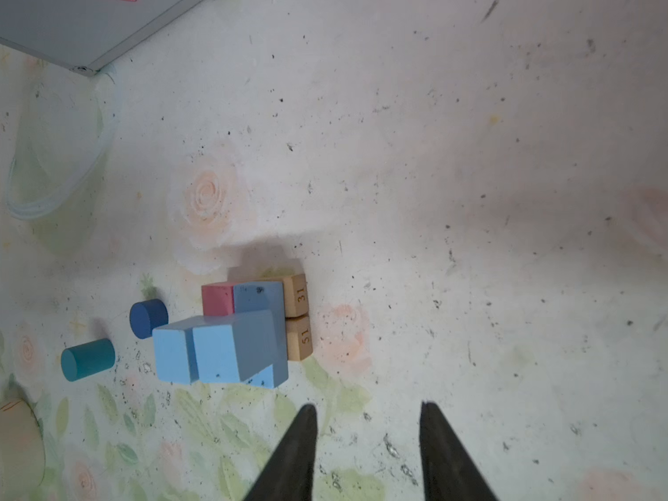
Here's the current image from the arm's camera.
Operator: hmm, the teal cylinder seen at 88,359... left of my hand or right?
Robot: It's left for the teal cylinder seen at 88,359.
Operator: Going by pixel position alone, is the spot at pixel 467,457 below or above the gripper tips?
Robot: In the image, the spot at pixel 467,457 is below the gripper tips.
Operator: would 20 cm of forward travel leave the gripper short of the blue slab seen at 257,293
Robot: no
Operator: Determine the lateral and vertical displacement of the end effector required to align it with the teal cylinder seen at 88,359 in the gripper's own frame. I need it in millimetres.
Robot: The gripper should go 265 mm left and 125 mm down.
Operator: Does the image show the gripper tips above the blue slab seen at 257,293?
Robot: No.
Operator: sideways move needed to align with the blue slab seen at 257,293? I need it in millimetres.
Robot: 66 mm left or so.
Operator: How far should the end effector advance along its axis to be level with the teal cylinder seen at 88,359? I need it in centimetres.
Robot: Something like 15.2 cm.
